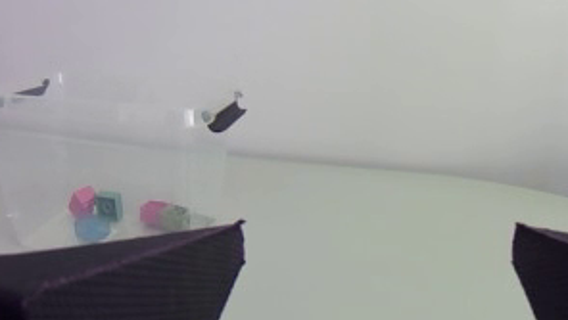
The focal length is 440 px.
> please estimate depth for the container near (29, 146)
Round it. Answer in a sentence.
I'd estimate 0.39 m.
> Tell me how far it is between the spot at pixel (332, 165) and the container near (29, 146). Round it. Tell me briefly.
Around 0.56 m, point to point.
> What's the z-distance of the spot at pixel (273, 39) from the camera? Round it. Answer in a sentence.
It's about 0.77 m away.
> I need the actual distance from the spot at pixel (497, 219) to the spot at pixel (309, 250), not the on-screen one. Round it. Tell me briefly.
Straight line: 0.29 m.
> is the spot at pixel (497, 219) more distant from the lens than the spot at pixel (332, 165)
No
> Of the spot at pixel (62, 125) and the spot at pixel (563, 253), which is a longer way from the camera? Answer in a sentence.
I'd go with the spot at pixel (62, 125).
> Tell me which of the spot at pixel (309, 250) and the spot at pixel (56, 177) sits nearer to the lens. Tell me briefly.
The spot at pixel (56, 177), by the look of it.
